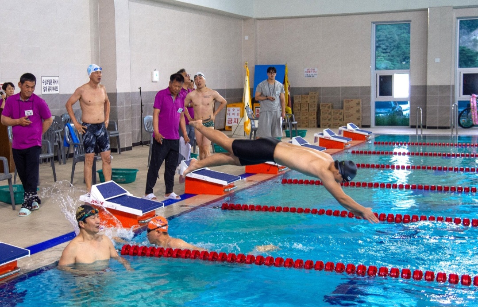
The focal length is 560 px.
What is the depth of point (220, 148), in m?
11.438
